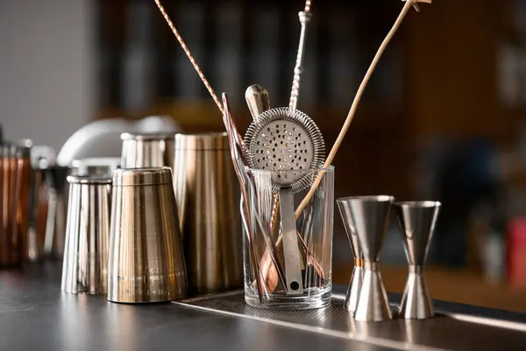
Relative to the camera, the metal tool in glass @ [243, 200] sits at a depth of 1.27m.
The distance from the camera to the cocktail shaker tin @ [209, 212] is 1.38m.
The straight-line distance between the metal tool in glass @ [243, 200] and the cocktail shaker tin @ [209, 212] is 0.12m.
